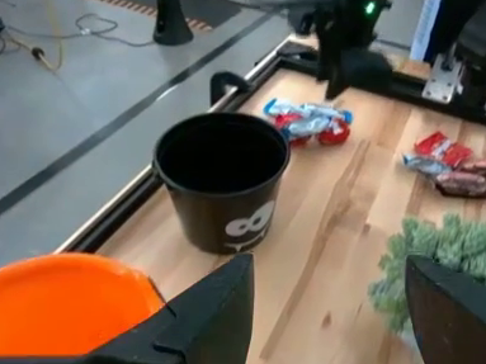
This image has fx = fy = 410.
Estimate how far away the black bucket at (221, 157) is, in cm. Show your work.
Real size: about 16.8 cm
Opposite edges: (221, 113), (221, 253)
Apparent size = 253 - 113 = 140 px
Depth = focal length * real size / apparent size = 410 * 16.8 / 140 = 49.2 cm
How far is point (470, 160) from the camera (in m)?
0.65
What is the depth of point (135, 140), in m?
1.97
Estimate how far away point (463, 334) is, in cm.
7.7
